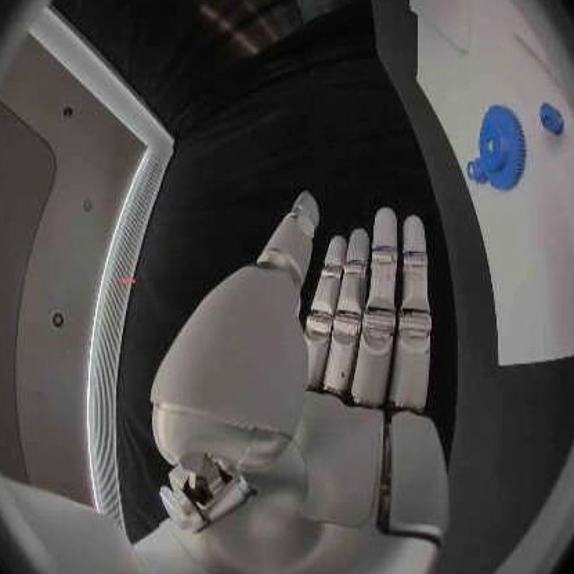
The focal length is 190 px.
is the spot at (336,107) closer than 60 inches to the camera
yes
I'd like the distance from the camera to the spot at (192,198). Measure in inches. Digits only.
40.6
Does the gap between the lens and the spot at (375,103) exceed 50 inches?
no
